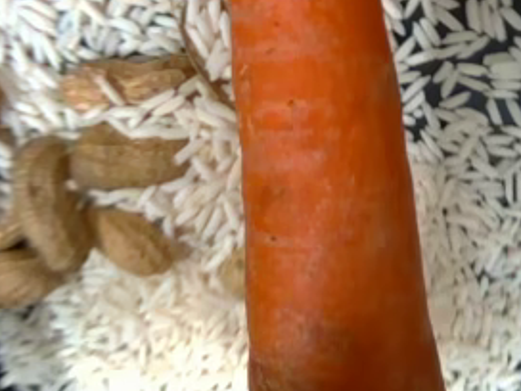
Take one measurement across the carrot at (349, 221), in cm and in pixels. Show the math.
True size ≈ 2.3 cm
Edge pixels: (248, 228), (414, 218)
Apparent size = √((414 - 248)² + (228 - 218)²) = 166 px
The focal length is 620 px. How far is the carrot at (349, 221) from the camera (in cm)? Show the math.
Distance from the camera = focal length · true size / apparent size = 620 · 2.3 / 166 = 8.6 cm
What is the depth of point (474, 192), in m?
0.132
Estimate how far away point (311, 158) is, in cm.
8.3
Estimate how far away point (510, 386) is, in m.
0.149
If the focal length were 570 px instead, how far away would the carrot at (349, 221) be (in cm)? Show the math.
Distance from the camera = focal length · true size / apparent size = 570 · 2.3 / 166 = 7.9 cm
